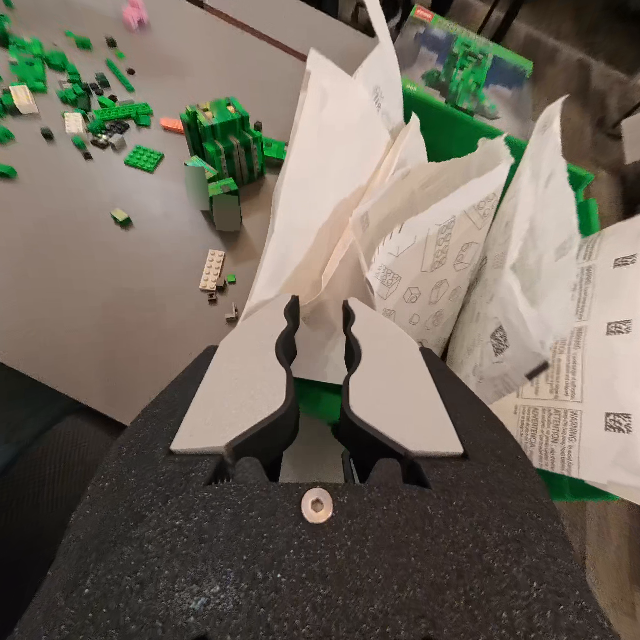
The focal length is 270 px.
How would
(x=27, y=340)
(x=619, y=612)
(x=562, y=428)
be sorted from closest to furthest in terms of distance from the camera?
1. (x=562, y=428)
2. (x=27, y=340)
3. (x=619, y=612)

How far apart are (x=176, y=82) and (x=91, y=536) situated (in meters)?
0.526

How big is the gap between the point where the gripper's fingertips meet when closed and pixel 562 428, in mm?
159

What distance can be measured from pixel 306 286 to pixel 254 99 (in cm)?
40.7

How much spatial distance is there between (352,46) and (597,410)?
0.675 metres

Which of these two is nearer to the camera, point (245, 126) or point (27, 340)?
point (27, 340)

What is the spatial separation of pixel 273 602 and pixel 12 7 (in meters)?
0.711

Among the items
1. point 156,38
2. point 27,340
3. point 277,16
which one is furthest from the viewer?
point 277,16

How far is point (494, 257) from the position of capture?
141 millimetres

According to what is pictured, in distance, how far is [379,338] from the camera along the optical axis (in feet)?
0.323

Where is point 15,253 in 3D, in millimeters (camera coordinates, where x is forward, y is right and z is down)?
(255, -289, -63)

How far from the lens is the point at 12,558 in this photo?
0.193 meters

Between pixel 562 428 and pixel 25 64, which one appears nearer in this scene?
pixel 562 428

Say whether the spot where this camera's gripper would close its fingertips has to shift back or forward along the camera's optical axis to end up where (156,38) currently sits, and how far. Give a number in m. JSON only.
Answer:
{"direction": "forward", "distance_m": 0.263}

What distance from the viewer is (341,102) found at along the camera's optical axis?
0.542ft

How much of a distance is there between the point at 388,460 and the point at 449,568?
0.066 feet

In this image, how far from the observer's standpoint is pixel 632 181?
1905 mm

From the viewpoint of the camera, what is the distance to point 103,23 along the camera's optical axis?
39.5 cm

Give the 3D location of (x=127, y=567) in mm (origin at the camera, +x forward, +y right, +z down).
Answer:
(42, -30, 39)

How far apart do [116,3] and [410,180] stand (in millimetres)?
608

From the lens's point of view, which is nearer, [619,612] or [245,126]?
[245,126]

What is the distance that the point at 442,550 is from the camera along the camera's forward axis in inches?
1.74

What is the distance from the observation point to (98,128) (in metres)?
0.318

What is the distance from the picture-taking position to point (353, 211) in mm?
155

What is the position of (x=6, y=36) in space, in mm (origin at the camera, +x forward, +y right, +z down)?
(341, -398, -359)

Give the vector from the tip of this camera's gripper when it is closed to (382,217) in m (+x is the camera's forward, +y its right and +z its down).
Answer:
(0.011, 0.036, -0.049)

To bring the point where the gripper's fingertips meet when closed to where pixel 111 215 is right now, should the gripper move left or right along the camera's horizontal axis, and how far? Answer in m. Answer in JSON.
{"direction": "left", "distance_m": 0.219}
